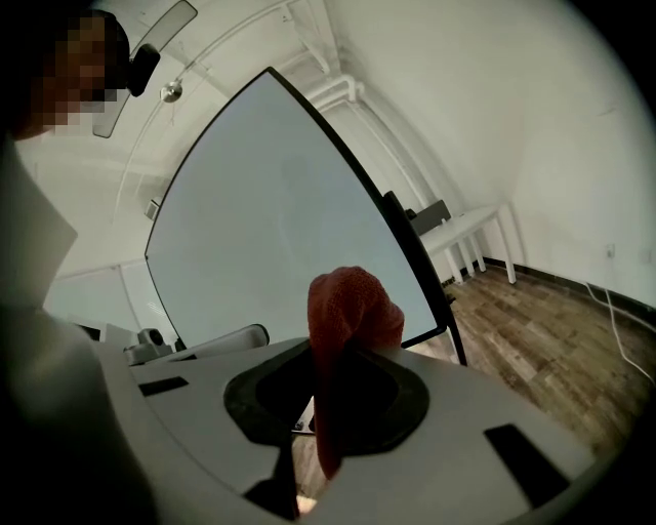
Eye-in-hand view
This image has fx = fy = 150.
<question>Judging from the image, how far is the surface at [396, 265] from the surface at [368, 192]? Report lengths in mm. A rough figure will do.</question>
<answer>156</answer>
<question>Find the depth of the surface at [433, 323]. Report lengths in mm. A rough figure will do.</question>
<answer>297</answer>
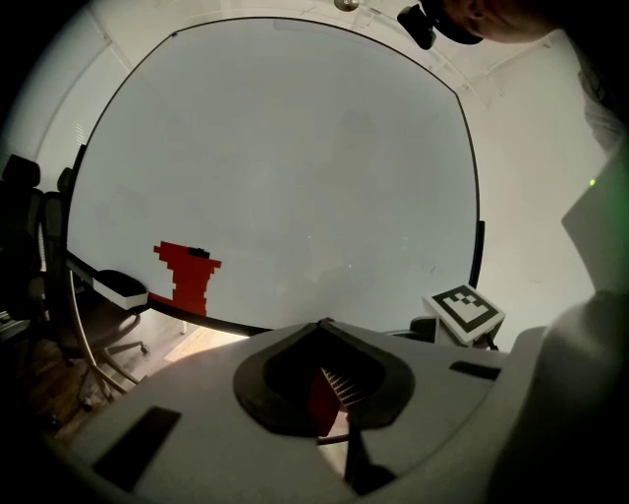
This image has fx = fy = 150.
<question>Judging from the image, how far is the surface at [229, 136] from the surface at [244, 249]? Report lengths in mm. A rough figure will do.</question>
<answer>184</answer>
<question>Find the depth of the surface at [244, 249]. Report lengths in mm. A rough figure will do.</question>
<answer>201</answer>
